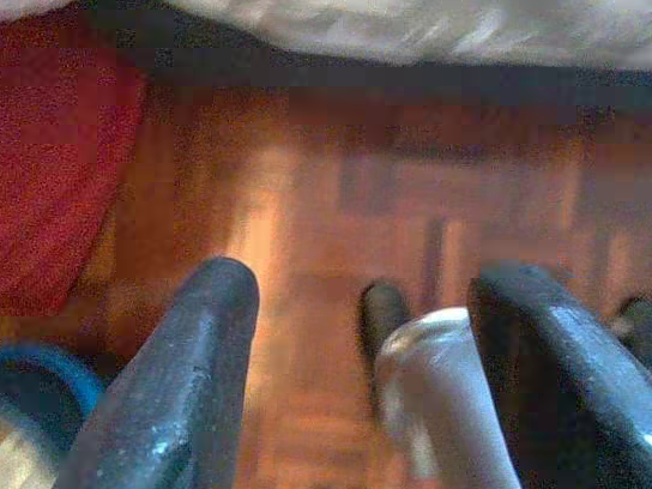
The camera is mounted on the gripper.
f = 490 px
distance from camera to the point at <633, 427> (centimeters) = 5.6
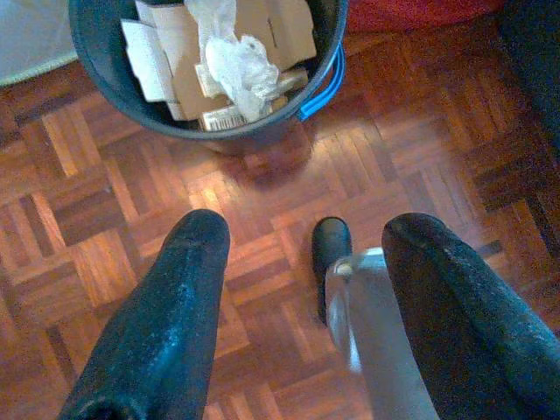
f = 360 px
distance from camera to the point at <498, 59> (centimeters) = 63.9
